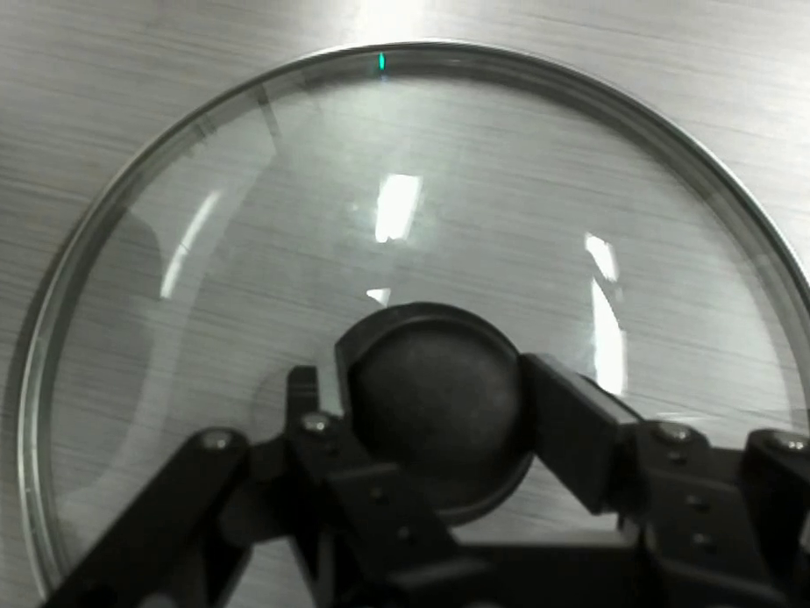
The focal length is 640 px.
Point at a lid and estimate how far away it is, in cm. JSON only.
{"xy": [435, 172], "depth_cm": 22.2}
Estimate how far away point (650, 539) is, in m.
0.089
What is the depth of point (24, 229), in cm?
22.9
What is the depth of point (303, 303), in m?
0.217
